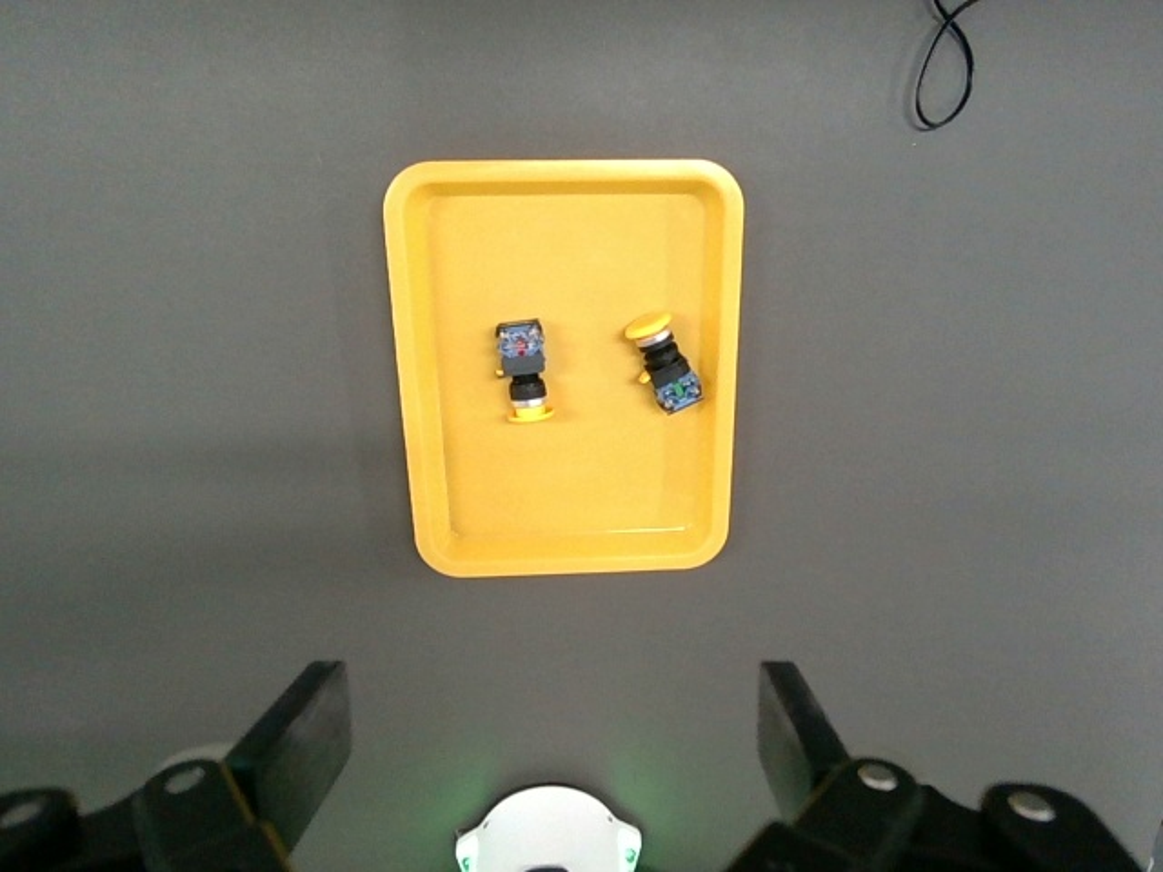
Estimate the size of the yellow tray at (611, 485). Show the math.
Real span: about 33.1 cm
Edges: (562, 162), (567, 571)
Span in pixels = sqrt((567 - 562)^2 + (571 - 162)^2) = 409 px
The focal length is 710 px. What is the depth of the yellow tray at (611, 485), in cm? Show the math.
Depth = focal length * real span / span in pixels = 710 * 33.1 / 409 = 57.5 cm
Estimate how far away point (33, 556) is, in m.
0.610
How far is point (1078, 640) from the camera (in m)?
0.688
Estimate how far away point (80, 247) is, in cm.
53.5
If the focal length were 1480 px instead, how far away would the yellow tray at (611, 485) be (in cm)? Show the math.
Depth = focal length * real span / span in pixels = 1480 * 33.1 / 409 = 119.8 cm
